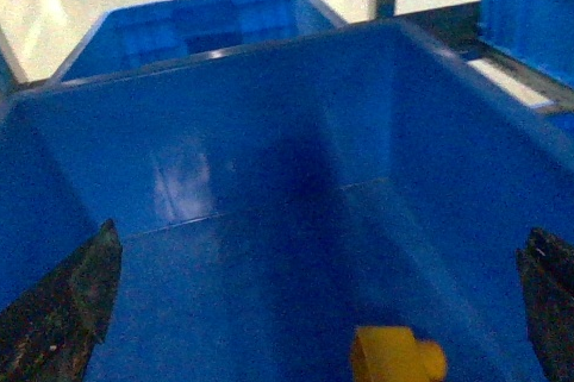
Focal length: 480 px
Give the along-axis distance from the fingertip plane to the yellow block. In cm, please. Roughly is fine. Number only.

9

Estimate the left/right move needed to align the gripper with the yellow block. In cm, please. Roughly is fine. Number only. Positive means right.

+6

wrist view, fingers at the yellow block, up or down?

down

